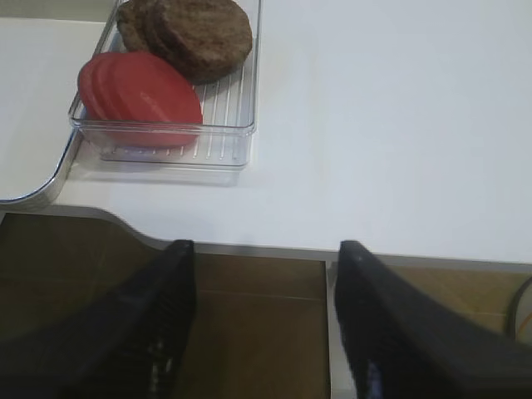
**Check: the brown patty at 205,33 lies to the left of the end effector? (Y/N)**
Y

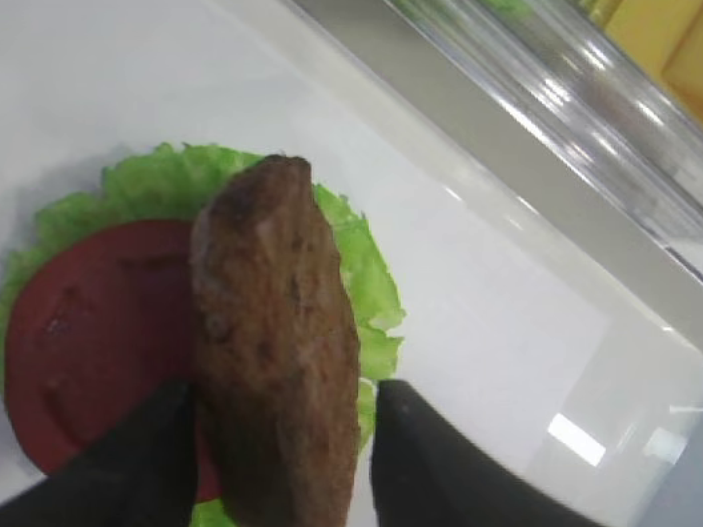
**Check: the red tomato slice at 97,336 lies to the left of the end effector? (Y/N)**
Y

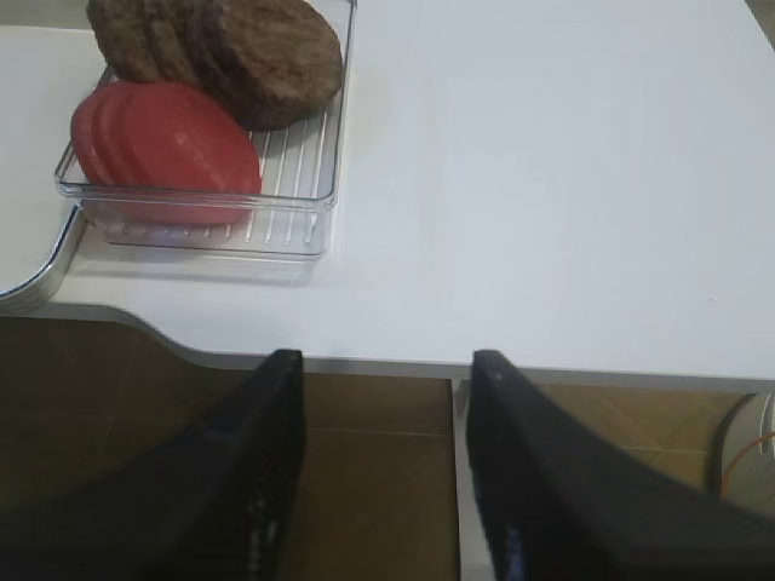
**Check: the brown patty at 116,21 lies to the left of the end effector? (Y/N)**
Y

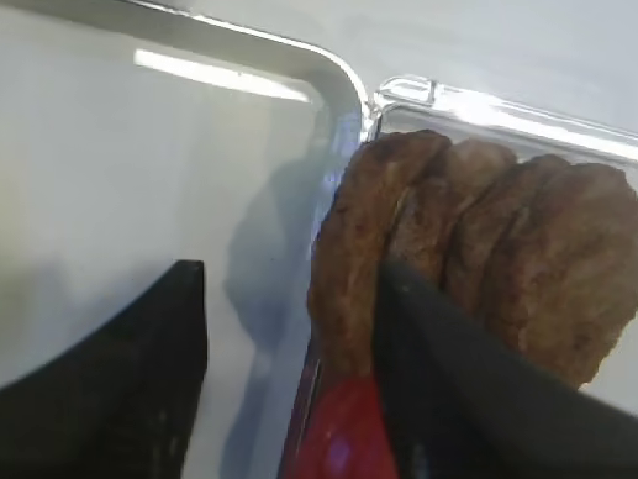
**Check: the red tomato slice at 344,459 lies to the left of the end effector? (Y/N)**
N

